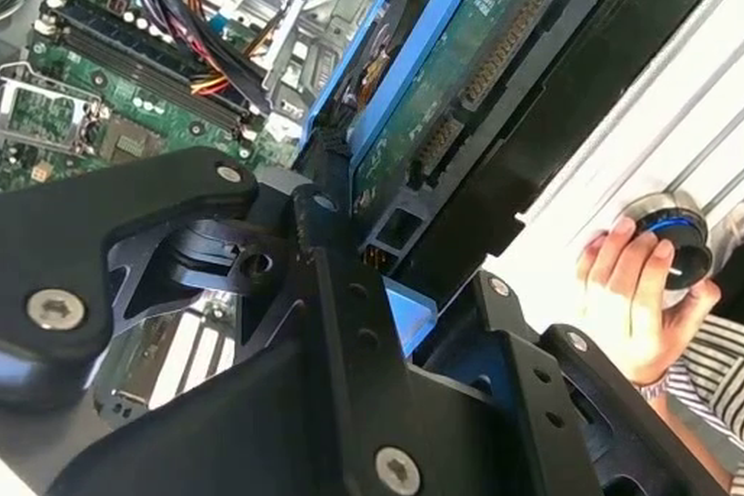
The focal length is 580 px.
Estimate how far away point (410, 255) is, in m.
0.126
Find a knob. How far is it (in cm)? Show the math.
Position in the image: (669, 214)
Edge pixels: (650, 194), (700, 279)
Size in the image = √((700 - 650)² + (279 - 194)²) = 99 px
Actual size ≈ 7.4 cm
Distance from the camera = focal length × actual size / size in the image = 580 × 7.4 / 99 = 43.4 cm
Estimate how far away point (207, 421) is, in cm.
6.5
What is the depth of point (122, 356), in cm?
45.2
